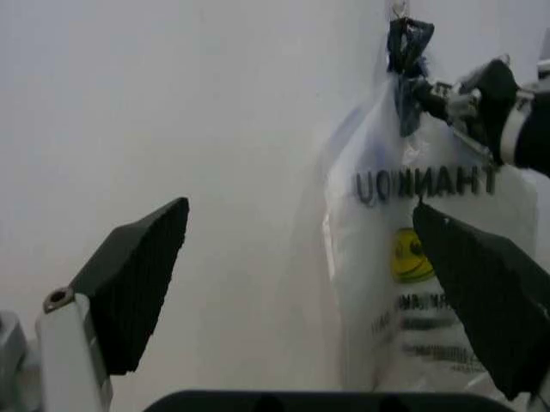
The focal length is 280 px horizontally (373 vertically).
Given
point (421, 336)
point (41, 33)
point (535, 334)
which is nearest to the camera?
point (535, 334)

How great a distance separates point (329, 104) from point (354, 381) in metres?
0.290

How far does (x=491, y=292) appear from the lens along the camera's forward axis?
82mm

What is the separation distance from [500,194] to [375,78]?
23.0 centimetres

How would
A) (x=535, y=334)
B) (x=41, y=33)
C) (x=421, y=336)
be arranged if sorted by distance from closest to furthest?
(x=535, y=334) < (x=41, y=33) < (x=421, y=336)

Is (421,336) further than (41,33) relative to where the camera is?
Yes

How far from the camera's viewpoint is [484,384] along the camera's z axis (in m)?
0.434

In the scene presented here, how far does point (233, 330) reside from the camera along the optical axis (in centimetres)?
41.8

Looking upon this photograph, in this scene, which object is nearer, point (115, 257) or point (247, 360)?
point (115, 257)

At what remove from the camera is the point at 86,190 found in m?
0.371

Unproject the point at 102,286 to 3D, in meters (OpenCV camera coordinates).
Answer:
(-0.046, 0.016, 0.074)

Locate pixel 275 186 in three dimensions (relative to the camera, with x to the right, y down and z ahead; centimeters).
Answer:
(0.3, -2.4, 41.1)

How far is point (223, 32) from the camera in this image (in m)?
0.383

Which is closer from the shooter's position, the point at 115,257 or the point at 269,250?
the point at 115,257

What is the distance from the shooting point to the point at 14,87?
1.139ft

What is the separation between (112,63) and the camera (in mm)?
363

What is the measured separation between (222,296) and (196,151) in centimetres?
16.2

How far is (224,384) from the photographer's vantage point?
0.423 metres

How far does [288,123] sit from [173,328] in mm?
280

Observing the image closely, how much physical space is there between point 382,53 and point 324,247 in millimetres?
238

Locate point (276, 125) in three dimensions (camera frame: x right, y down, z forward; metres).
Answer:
(0.005, -0.090, 0.405)

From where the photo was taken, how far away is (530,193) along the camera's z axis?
1.434 ft

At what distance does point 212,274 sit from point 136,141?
17.4 cm
